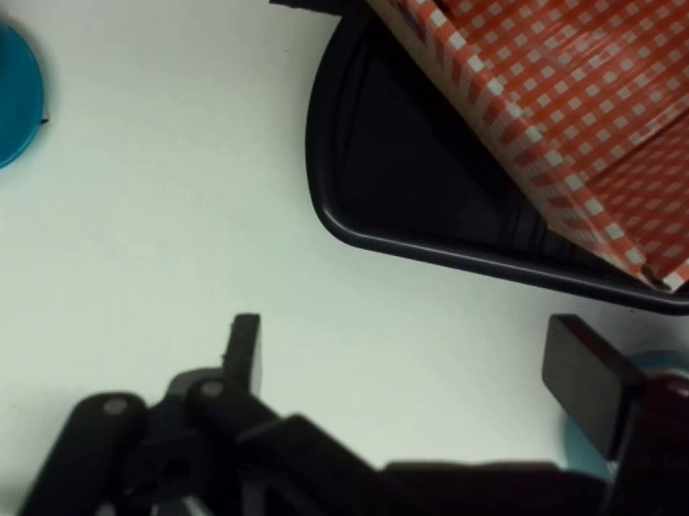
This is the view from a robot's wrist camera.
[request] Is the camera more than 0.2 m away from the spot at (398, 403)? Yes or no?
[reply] Yes.
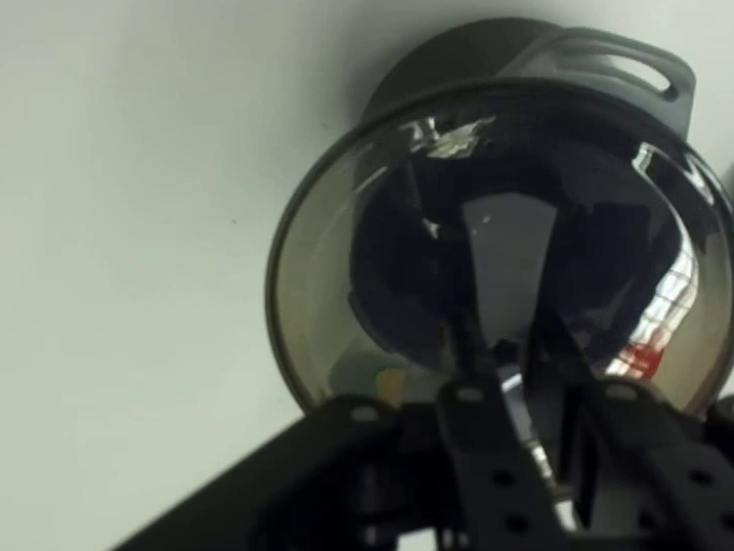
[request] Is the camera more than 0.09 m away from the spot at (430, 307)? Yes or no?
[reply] Yes.
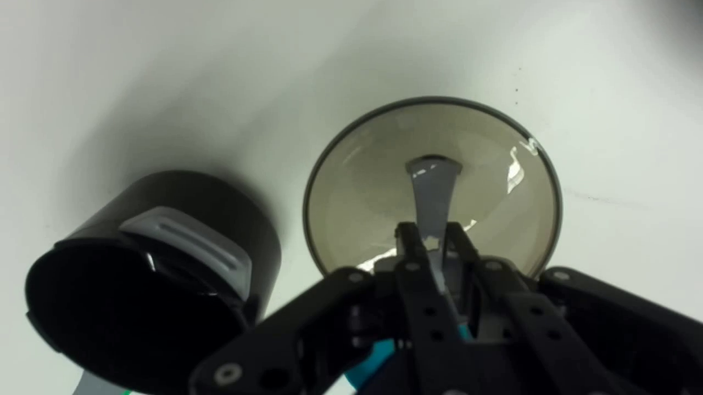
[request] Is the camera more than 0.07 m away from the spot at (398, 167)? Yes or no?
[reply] Yes.
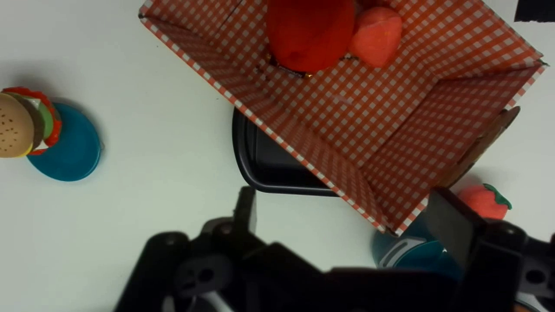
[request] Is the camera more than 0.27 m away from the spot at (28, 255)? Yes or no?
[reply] Yes.
